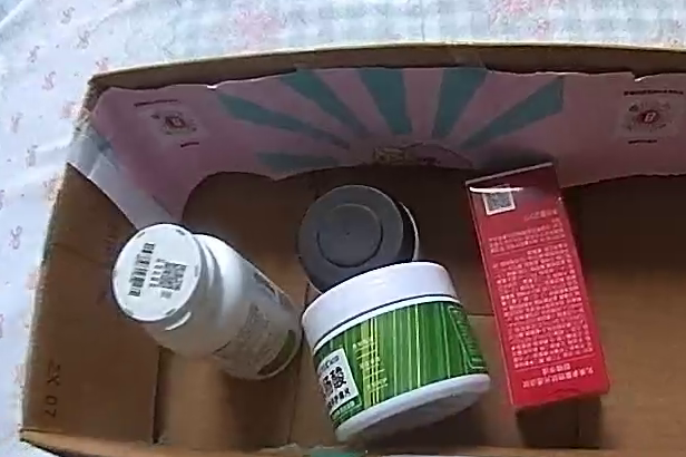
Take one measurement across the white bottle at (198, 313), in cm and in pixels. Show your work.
Actual span: about 4.6 cm
Edges: (170, 350), (243, 257)
Span in pixels = sqrt((243 - 170)^2 + (350 - 257)^2) = 118 px
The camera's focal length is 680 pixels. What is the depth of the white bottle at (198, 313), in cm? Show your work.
Distance from the camera = focal length * actual span / span in pixels = 680 * 4.6 / 118 = 26.5 cm
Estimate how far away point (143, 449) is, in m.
0.251
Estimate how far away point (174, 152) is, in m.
0.346
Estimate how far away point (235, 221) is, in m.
0.360
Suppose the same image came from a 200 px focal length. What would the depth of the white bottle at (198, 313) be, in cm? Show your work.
Distance from the camera = focal length * actual span / span in pixels = 200 * 4.6 / 118 = 7.8 cm
